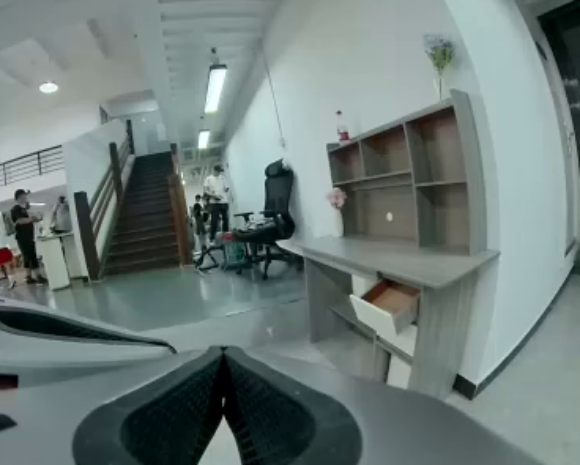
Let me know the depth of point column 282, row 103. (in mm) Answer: 2212mm.
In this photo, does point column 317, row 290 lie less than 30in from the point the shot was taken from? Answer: No.
